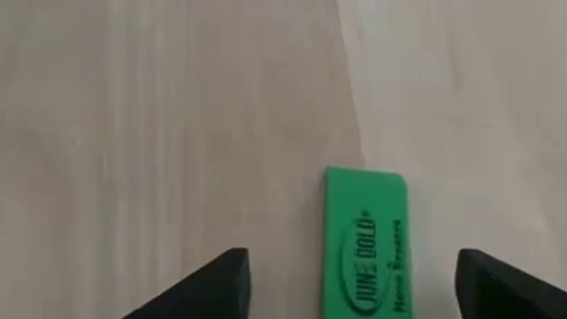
Say how far the tool tip is from the small green rectangular eraser.
5 millimetres
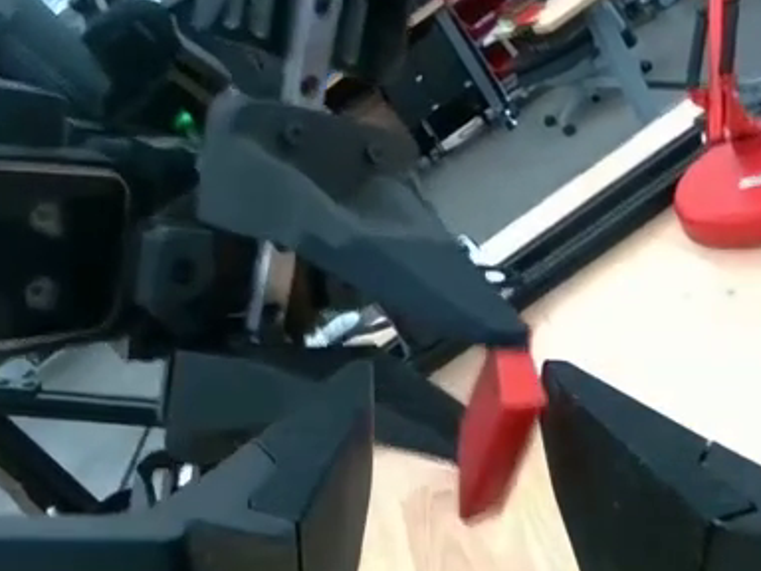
Say how far the tool tip is from the red eraser at column 506, row 401.
16 millimetres
